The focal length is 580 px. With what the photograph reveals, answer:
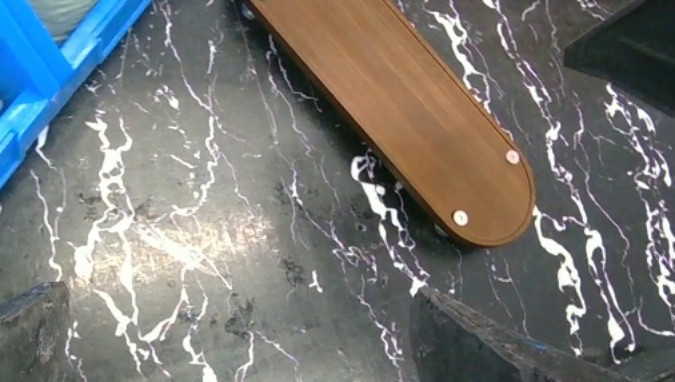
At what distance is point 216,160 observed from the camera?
40.8cm

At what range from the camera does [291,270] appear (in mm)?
407

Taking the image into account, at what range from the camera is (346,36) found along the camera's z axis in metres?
0.454

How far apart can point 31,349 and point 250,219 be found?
291 mm

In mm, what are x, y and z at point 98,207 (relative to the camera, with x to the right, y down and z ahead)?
(-158, 11, 363)

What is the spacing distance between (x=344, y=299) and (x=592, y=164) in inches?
11.04

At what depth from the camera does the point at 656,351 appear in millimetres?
524

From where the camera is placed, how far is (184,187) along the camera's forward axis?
39.2cm

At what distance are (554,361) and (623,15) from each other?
25.0 cm

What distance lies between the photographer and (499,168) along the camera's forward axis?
477mm

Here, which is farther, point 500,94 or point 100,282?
point 500,94

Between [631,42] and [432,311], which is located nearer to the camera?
[432,311]

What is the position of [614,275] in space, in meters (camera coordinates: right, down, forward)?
(0.233, 0.074, 0.529)

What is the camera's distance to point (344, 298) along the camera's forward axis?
418 mm

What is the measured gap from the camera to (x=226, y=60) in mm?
435

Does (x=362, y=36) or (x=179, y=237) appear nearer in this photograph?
(x=179, y=237)

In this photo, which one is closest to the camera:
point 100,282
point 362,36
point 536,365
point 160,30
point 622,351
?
point 536,365

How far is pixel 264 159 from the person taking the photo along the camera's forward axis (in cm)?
42.4

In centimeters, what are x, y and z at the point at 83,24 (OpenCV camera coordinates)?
(-15.4, -10.2, 33.7)

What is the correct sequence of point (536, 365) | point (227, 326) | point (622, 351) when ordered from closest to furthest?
1. point (536, 365)
2. point (227, 326)
3. point (622, 351)

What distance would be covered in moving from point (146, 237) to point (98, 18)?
14.1cm

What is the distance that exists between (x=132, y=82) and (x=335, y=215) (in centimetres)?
17.6

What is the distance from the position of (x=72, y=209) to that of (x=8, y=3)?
0.135 meters
